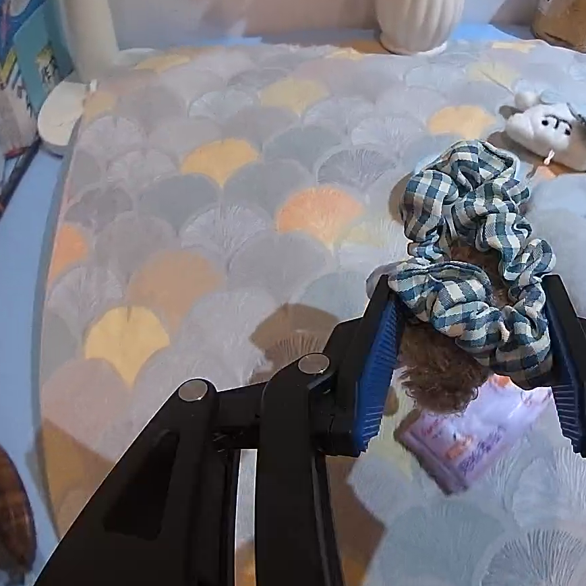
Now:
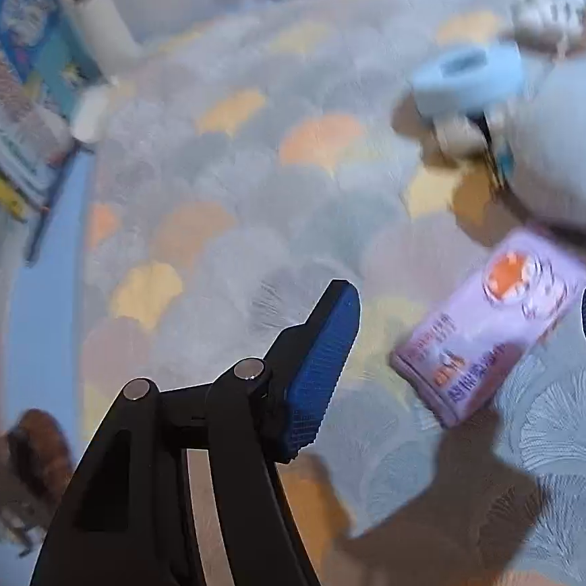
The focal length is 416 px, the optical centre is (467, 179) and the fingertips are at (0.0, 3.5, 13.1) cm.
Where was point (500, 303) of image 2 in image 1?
[503, 391]
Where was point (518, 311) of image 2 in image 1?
[518, 398]
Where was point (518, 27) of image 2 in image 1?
[508, 130]
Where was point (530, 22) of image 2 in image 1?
[521, 128]
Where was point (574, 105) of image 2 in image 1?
[565, 220]
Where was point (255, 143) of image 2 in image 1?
[248, 200]
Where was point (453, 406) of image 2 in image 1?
[462, 477]
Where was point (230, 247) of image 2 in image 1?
[221, 308]
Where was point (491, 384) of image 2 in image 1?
[494, 458]
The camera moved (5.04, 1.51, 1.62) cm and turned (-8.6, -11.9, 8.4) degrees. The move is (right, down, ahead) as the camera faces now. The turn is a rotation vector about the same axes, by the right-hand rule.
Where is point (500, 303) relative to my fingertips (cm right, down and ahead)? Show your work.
Match in image 1: (503, 391)
Lens distortion: significant, but it mostly cancels in the depth
Without the rotation = (503, 391) rotated by (8.6, 11.9, -8.4) degrees = (614, 312)
Disparity in x = 614 - 500 = 114 px
Pixels from centre = 614 - 467 = 147 px
Depth = (focal length × move right - pixels from centre × move ahead) / disparity = (416 × 5.04 - 147 × 1.62) / 114 = (2096.64 - 238.14) / 114 = 1858.5 / 114 = 16.3 cm
Right of the camera ≈ 1.3 cm
Down from the camera ≈ 5.1 cm
Offset = (right, down, depth) - fingertips = (1.3, 5.1, 16.3) - (0.0, 3.5, 13.1) = (1.3, 1.6, 3.2) cm
Is that point where the fingertips would close? no
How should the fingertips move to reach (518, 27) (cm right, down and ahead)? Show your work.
Match in image 1: (508, 130)
Lens distortion: small
Without the rotation = (508, 130) rotated by (8.6, 11.9, -8.4) degrees = (588, 49)
Disparity in x = 588 - 518 = 70 px
Pixels from centre = 588 - 467 = 121 px
Depth = (focal length × move right - pixels from centre × move ahead) / disparity = (416 × 5.04 - 121 × 1.62) / 70 = (2096.64 - 196.02) / 70 = 1900.62 / 70 = 27.2 cm
Right of the camera ≈ 3.5 cm
Down from the camera ≈ -10.4 cm
Offset = (right, down, depth) - fingertips = (3.5, -10.4, 27.2) - (0.0, 3.5, 13.1) = (3.5, -13.9, 14.1) cm
Is that point where the fingertips would close? no
